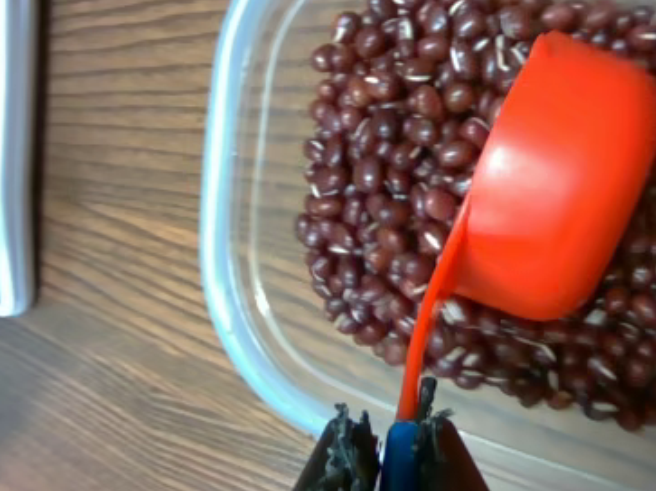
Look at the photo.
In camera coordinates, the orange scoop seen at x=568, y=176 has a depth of 10.3 centimeters.
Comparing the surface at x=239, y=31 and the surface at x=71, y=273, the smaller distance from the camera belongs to the surface at x=239, y=31.
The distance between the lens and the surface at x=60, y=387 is 31.0 centimeters.
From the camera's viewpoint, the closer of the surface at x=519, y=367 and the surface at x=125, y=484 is the surface at x=519, y=367.
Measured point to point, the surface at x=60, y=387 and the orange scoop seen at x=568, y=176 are 28.3 centimeters apart.
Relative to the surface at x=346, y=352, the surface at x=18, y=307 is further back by 9.5 centimeters.
